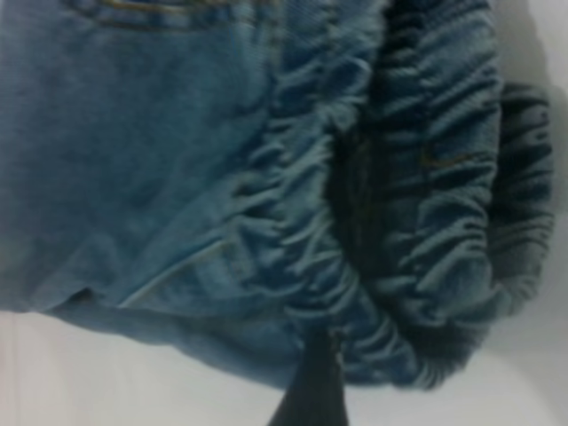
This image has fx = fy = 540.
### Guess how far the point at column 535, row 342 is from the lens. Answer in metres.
The point at column 535, row 342 sits about 0.149 metres away.

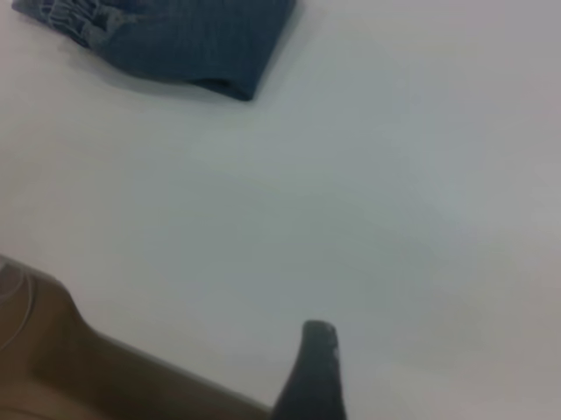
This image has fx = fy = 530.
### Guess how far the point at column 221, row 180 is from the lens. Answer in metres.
The point at column 221, row 180 sits about 0.476 metres away.

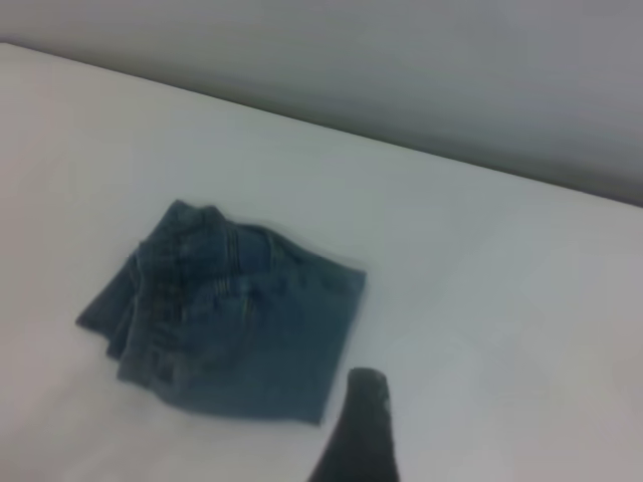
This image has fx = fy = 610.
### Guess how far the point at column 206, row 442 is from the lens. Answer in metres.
The point at column 206, row 442 sits about 0.613 metres away.

